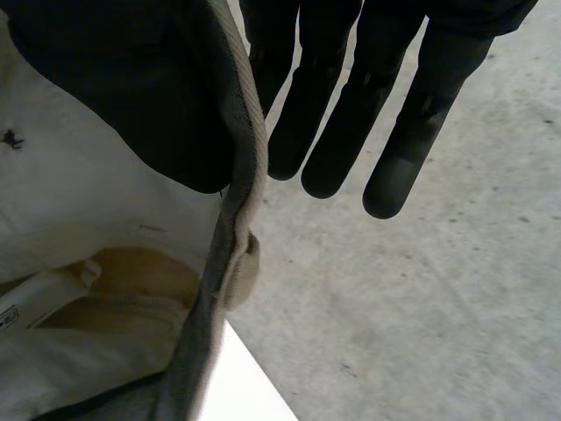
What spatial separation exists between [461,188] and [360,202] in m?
0.148

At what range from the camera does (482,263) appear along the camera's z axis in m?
0.496

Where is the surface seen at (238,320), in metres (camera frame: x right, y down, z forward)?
(-0.062, 0.182, 0.555)

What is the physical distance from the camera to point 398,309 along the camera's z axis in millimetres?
512

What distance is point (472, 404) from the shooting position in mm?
483

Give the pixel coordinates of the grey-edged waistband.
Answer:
(234, 210)

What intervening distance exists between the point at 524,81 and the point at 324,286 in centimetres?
42.6

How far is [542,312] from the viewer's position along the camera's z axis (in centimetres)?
47.6

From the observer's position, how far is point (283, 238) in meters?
0.553

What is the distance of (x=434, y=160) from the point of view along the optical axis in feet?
1.707

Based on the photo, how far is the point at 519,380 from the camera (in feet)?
1.556

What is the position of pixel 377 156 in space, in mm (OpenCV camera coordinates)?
(155, -79, 537)

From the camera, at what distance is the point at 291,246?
0.550 meters

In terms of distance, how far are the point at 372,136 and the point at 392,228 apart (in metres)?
0.146

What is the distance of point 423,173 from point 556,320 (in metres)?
0.269
